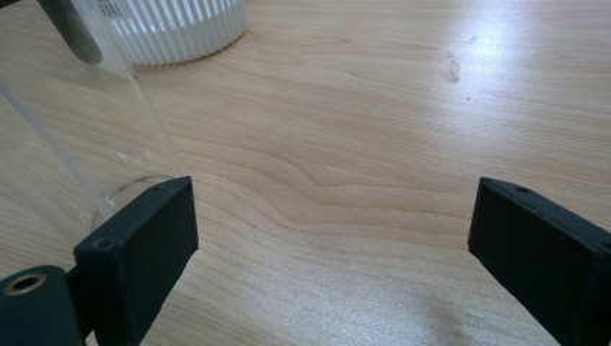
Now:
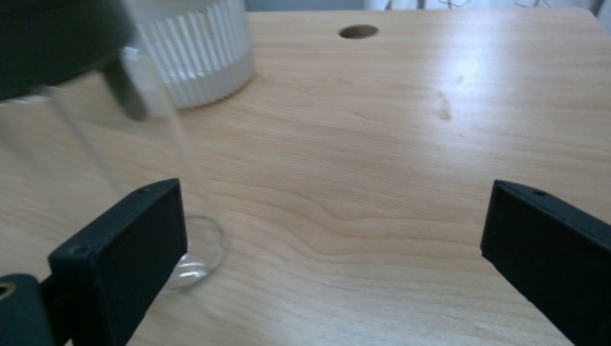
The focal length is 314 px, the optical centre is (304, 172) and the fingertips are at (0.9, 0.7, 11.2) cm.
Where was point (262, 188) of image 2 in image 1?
[238, 148]
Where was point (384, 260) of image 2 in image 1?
[365, 232]
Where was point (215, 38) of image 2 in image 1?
out of view
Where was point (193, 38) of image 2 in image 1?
out of view
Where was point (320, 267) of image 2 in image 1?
[291, 237]
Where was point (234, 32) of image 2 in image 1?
out of view
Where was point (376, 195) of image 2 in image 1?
[365, 160]
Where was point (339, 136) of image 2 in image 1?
[330, 96]
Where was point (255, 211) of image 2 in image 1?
[227, 172]
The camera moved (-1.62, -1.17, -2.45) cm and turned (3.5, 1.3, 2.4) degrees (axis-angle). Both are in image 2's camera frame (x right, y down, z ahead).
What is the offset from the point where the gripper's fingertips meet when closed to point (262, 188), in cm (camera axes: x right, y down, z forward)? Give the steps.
Match in image 1: (238, 148)
Lens distortion: small
With the camera's turn undone = (238, 148) rotated by (-3.5, -1.3, -2.4) degrees = (230, 170)
Parallax in x = 230 − 262 = -32 px
Pixels from centre = 230 − 304 = -74 px
Depth = (focal length × move right − pixels from centre × move ahead) ÷ parallax = (314 × (-1.62) − (-74) × (-2.45)) ÷ (-32) = (-508.68 − 181.3) ÷ (-32) = -689.98 ÷ (-32) = 21.6 cm
Right of the camera = (x − centre x) × depth ÷ focal length = (262 − 304) × 21.6 ÷ 314 = -2.9 cm
Down from the camera = (y − centre y) × depth ÷ focal length = (188 − 172) × 21.6 ÷ 314 = 1.1 cm
From the fingertips = (right, down, depth) − fingertips = (-2.9, 1.1, 21.6) − (0.9, 0.7, 11.2) = (-3.8, 0.4, 10.4) cm
Would the fingertips close on that exact spot? no
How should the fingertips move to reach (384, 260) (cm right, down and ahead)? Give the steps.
Match in image 1: (365, 232)
Lens distortion: small
With the camera's turn undone = (365, 232) rotated by (-3.5, -1.3, -2.4) degrees = (361, 249)
Parallax in x = 361 − 384 = -23 px
Pixels from centre = 361 − 304 = 57 px
Depth = (focal length × move right − pixels from centre × move ahead) ÷ parallax = (314 × (-1.62) − 57 × (-2.45)) ÷ (-23) = (-508.68 − (-139.65)) ÷ (-23) = -369.03 ÷ (-23) = 16.0 cm
Right of the camera = (x − centre x) × depth ÷ focal length = (384 − 304) × 16.0 ÷ 314 = 4.1 cm
Down from the camera = (y − centre y) × depth ÷ focal length = (260 − 172) × 16.0 ÷ 314 = 4.5 cm
From the fingertips = (right, down, depth) − fingertips = (4.1, 4.5, 16.0) − (0.9, 0.7, 11.2) = (3.2, 3.8, 4.8) cm
Would the fingertips close on that exact spot? no
